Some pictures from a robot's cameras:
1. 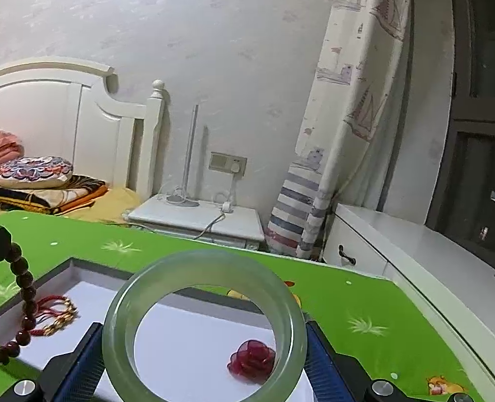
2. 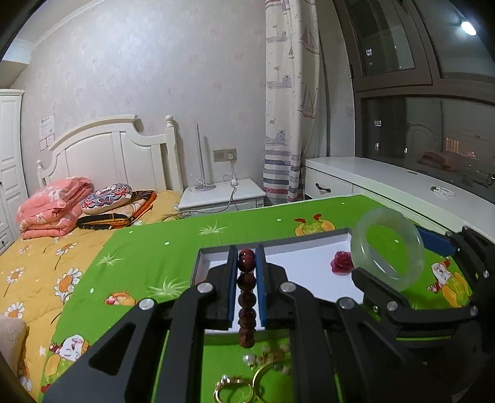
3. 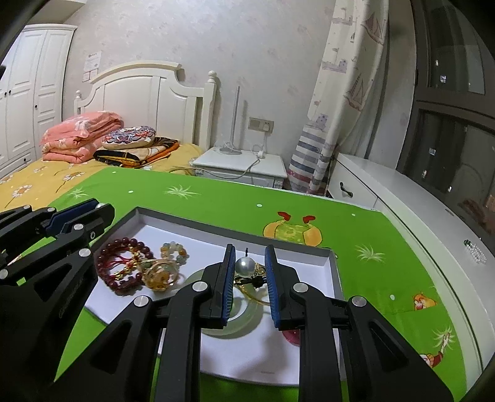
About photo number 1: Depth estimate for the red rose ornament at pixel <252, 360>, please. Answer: 9.2 inches.
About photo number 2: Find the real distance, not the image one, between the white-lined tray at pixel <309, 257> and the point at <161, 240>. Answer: 12.7 inches.
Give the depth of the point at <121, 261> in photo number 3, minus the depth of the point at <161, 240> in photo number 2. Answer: -8.5 inches.
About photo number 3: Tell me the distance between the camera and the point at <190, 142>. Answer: 51.8 inches.
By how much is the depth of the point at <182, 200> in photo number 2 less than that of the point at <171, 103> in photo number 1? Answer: 9.5 inches.
